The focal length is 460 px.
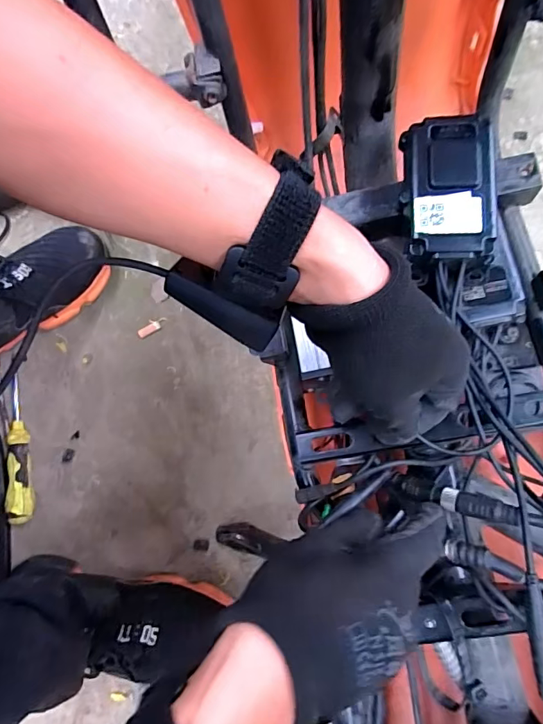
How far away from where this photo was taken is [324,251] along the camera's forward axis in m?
0.203

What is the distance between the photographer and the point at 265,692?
0.198 meters

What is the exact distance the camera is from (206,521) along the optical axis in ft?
1.798

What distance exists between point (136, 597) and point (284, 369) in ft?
0.973

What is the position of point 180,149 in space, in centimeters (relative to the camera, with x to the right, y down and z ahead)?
(-3.7, -8.5, 18.3)

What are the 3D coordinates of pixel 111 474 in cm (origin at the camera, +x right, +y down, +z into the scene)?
(-20.0, 14.0, 56.6)

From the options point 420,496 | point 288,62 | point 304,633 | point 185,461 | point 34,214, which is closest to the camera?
point 304,633

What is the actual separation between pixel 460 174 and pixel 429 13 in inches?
7.53

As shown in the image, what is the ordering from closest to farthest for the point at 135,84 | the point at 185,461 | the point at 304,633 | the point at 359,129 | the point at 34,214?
the point at 135,84 < the point at 304,633 < the point at 359,129 < the point at 185,461 < the point at 34,214

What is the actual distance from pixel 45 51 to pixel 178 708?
0.267m

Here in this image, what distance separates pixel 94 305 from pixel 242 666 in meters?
0.504

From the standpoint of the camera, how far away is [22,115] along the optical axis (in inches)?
6.60

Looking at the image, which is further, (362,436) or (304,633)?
(362,436)

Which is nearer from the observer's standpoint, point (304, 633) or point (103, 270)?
point (304, 633)

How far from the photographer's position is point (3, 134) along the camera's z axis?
0.172 m

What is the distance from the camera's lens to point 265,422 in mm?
573

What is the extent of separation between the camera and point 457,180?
316 mm

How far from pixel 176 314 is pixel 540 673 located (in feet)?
1.660

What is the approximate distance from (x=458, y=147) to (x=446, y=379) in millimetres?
174

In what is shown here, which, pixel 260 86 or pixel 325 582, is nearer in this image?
pixel 325 582

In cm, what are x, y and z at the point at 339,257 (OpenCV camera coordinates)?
(3.0, -4.7, 20.4)

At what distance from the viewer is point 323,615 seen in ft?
0.696

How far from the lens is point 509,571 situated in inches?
11.03
